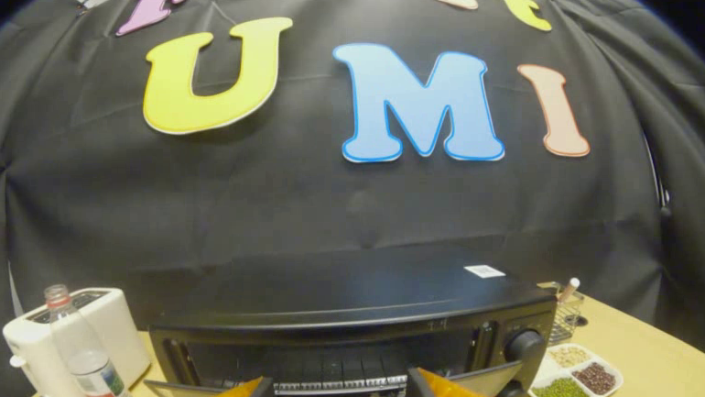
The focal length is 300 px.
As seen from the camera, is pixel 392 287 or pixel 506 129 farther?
pixel 506 129

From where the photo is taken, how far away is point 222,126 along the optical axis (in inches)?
20.71

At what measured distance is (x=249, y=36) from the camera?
0.548m

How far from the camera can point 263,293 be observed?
0.806ft

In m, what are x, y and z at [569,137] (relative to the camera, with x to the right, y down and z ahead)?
(0.584, -0.219, 0.620)

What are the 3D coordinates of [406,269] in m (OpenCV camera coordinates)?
(0.060, 0.085, 0.303)

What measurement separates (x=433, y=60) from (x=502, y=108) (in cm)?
20.1

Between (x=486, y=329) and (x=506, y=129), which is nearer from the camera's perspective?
(x=486, y=329)

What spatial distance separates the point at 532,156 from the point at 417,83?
321mm

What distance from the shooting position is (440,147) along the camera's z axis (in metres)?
0.572

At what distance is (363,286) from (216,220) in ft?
1.253

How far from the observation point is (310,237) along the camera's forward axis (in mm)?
535

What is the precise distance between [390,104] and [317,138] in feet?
0.553

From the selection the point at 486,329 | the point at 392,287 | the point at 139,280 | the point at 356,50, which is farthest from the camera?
the point at 356,50

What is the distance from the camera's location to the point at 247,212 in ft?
1.730

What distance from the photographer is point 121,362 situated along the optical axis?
26.5 centimetres

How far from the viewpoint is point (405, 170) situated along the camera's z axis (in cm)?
56.0
